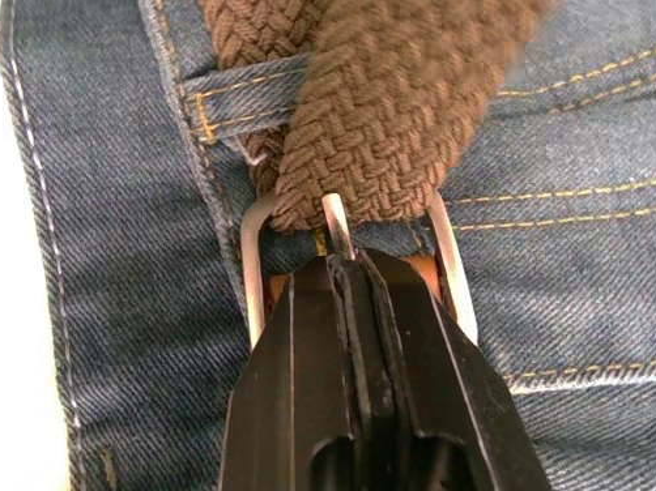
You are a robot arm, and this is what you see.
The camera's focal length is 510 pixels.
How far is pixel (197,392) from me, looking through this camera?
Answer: Its depth is about 98 millimeters.
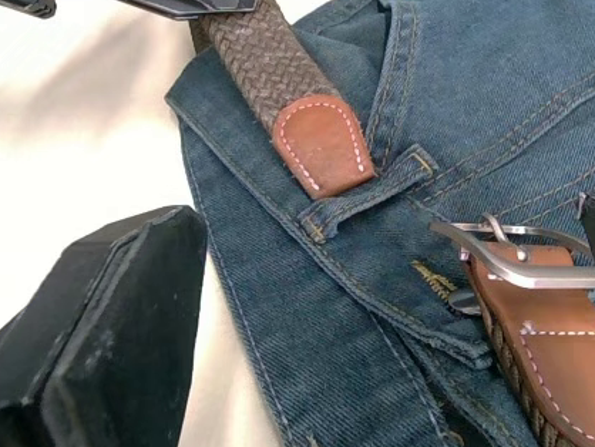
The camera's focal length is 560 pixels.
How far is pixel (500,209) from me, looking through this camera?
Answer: Its depth is about 189 millimeters.
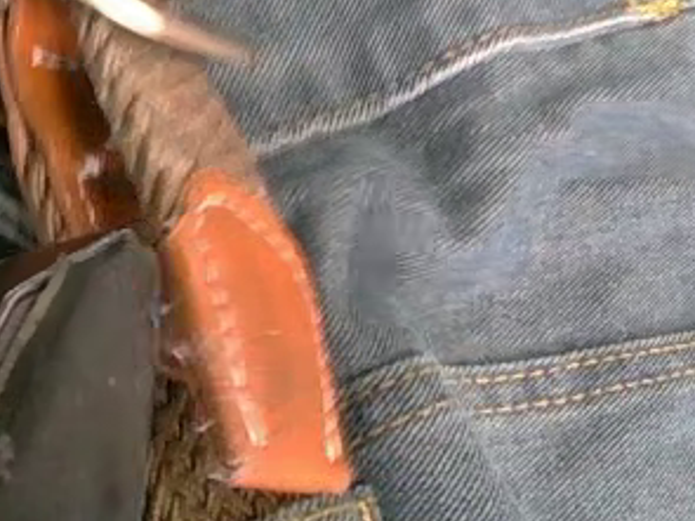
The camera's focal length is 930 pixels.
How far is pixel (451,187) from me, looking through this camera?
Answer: Its depth is about 175 millimeters.
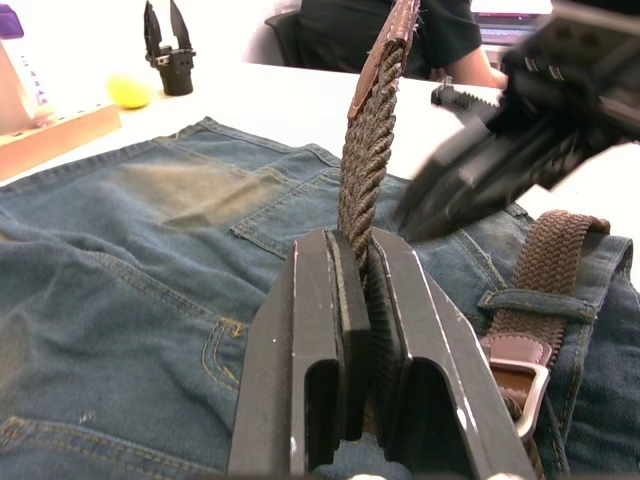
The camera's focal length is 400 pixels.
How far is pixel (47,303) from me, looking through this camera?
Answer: Its depth is about 251 millimeters.
